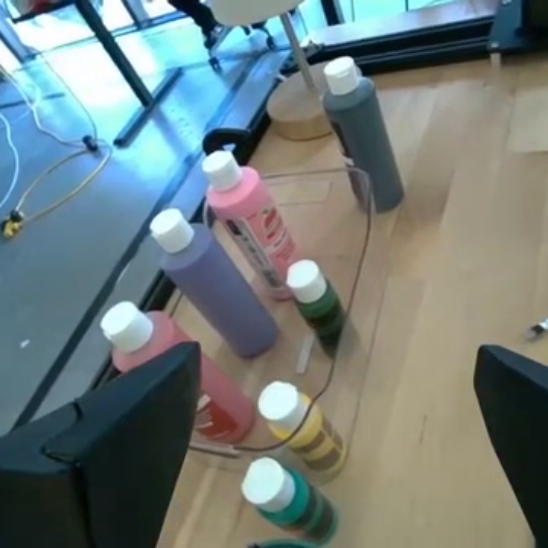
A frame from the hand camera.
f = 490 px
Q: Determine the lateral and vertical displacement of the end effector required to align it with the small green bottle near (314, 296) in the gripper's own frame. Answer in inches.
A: right by 0.3 in, down by 3.4 in
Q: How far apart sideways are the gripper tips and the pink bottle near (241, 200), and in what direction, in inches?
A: left by 2.0 in
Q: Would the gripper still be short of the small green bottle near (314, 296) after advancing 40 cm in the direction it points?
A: no
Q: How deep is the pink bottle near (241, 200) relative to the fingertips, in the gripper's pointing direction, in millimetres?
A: 306 mm
